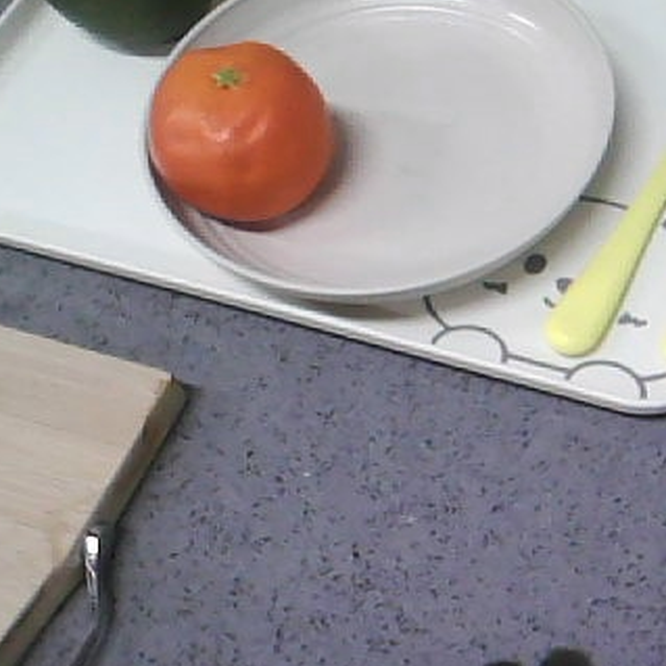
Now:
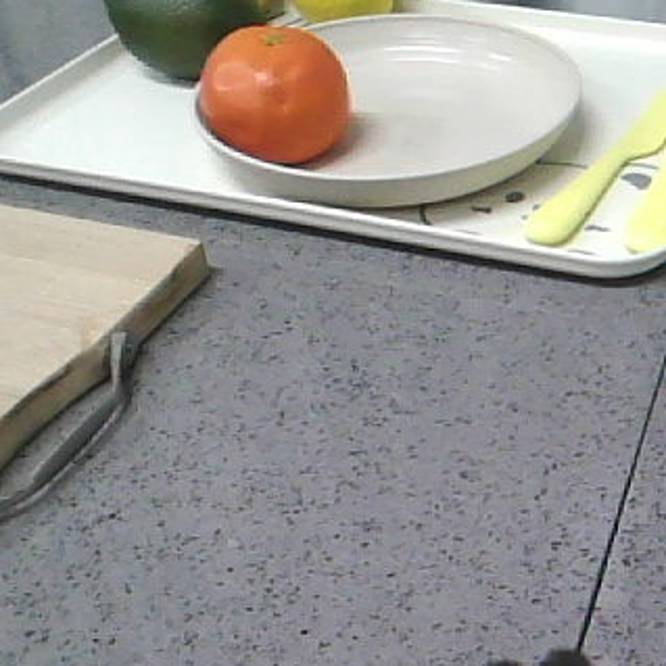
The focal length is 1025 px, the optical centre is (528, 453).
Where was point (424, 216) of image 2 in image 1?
[430, 305]
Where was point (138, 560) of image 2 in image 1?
out of view
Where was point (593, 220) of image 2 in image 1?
[628, 306]
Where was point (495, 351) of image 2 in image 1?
[513, 531]
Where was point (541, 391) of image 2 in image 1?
[565, 597]
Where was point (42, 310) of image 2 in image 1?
[4, 495]
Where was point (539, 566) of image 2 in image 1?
out of view
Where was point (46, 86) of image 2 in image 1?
out of view
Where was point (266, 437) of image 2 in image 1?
out of view
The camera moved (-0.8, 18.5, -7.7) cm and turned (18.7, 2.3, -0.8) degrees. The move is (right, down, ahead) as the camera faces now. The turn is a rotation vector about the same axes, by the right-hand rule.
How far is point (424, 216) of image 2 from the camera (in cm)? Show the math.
In image 1: (430, 305)
Lens distortion: small
With the camera's turn undone = (430, 305) rotated by (-18.7, -2.3, 0.8) degrees = (387, 641)
Disparity in y = 641 - 216 = 425 px
Pixels from centre = 641 - 453 = 188 px
Depth = (focal length * move down - pixels from centre * move ahead) / disparity = (1025 * 18.5 - 188 * (-7.7)) / 425 = (18962.5 - (-1447.6)) / 425 = 20410.1 / 425 = 48.0 cm
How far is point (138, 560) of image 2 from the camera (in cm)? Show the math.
In image 1: out of view, so can't triangulate
Depth: about 33.7 cm
